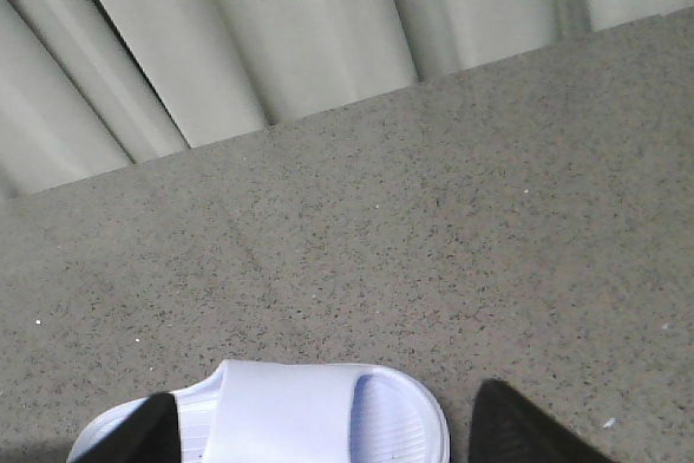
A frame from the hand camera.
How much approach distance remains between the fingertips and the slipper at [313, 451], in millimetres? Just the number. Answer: 148
